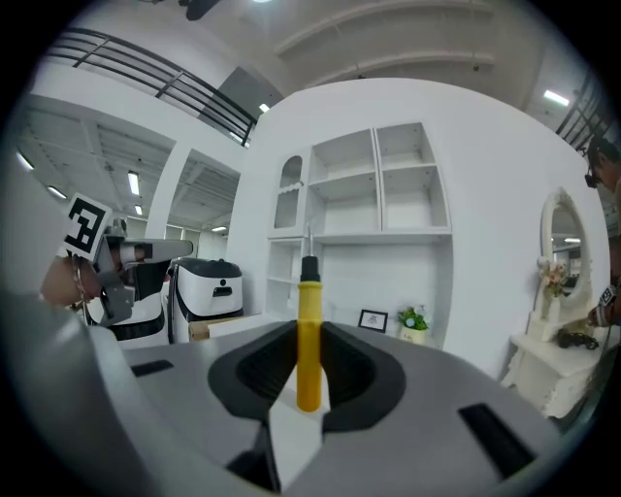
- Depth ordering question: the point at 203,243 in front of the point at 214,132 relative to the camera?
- no
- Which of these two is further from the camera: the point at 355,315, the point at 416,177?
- the point at 355,315
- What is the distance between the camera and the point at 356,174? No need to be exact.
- 27 in
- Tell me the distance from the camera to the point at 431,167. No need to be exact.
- 20 in
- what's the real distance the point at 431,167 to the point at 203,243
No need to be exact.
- 290 in
